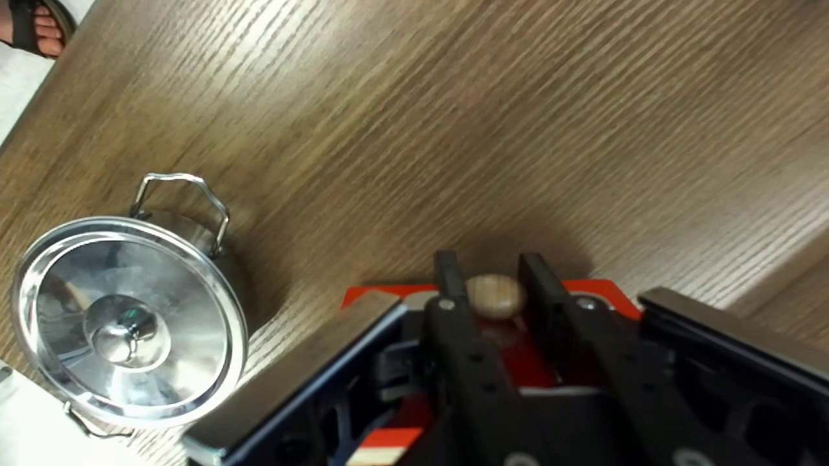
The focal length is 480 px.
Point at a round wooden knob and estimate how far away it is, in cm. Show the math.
Location: (496, 292)
Endpoints: (469, 297), (526, 297)
Size in the image = 526 - 469 = 57 px
True size ~ 1.7 cm
Distance from the camera = focal length * true size / size in the image = 480 * 1.7 / 57 = 14.3 cm
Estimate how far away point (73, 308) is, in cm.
20.0
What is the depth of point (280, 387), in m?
0.095
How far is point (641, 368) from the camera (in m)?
0.094
